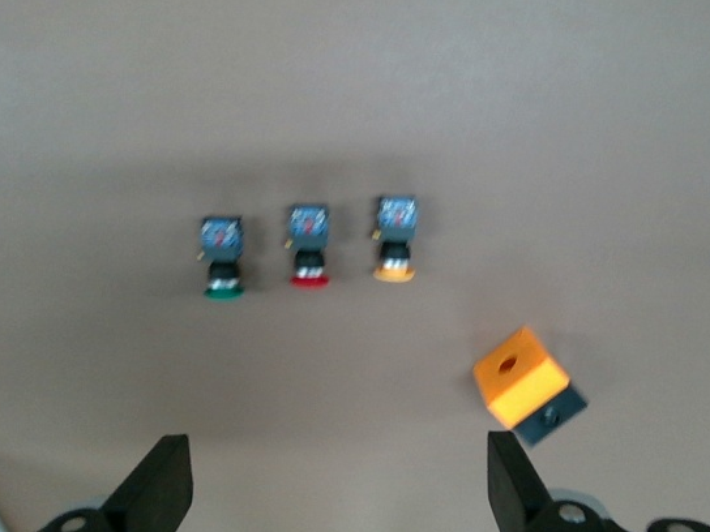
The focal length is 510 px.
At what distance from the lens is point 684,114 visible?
0.455 m

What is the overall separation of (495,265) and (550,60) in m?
0.198

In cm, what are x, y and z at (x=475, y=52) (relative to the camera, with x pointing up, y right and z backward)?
(19.2, 10.9, -44.6)

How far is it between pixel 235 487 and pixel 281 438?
3.45 inches

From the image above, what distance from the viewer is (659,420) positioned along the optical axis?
1.815ft

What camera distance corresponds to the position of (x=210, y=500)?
602mm

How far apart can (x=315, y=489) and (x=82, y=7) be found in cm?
54.7

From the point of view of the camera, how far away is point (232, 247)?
47.9 cm

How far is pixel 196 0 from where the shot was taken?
0.441 m

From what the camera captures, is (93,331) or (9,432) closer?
(93,331)

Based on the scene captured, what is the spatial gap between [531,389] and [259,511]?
0.360 metres

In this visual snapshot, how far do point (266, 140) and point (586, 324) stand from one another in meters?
0.375

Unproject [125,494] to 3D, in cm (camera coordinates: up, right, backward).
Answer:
(-5.2, -5.2, -11.7)

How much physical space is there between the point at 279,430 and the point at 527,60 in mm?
459

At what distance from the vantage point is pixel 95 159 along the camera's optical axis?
48.6cm

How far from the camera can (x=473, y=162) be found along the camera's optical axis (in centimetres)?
47.6

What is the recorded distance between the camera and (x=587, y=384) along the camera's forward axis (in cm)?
54.2

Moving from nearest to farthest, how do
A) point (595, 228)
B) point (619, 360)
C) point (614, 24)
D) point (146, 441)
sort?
point (614, 24) < point (595, 228) < point (619, 360) < point (146, 441)

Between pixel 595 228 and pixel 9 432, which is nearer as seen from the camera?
pixel 595 228

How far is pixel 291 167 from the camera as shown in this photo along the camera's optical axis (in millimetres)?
483

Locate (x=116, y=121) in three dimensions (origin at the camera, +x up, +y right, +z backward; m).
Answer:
(0.135, -0.223, -0.475)

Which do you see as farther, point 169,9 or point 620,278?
point 620,278

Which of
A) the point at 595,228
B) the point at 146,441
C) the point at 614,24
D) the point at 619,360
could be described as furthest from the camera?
the point at 146,441
